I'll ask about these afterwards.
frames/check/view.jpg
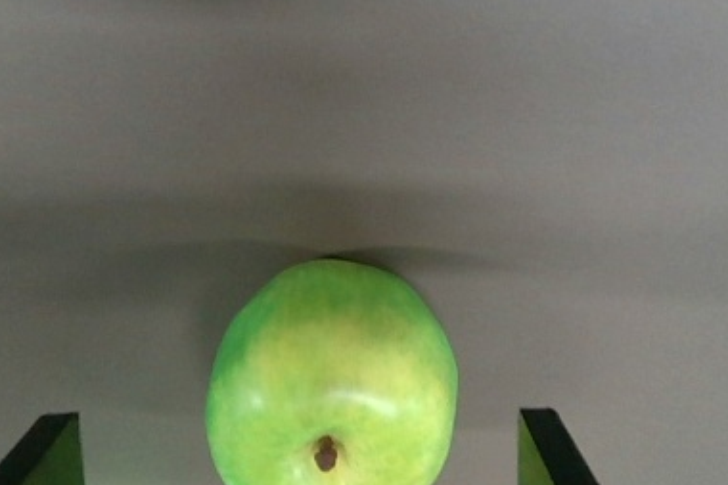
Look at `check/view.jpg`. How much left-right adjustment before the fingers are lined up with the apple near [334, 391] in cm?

Estimate: 0.7 cm right.

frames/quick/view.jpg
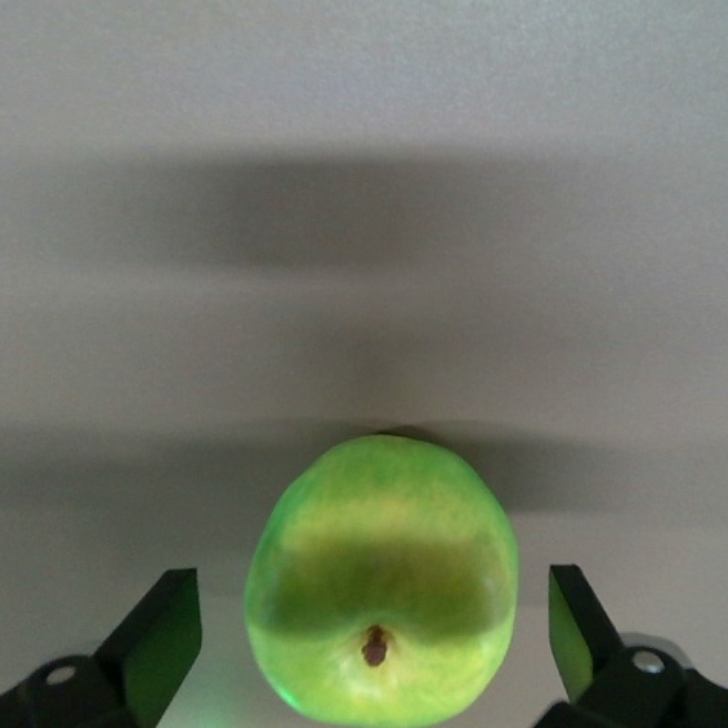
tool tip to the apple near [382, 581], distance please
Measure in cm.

Around 1.6 cm, I'd say.

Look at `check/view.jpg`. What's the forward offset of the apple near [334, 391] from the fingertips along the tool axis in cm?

4.5 cm in the pointing direction.

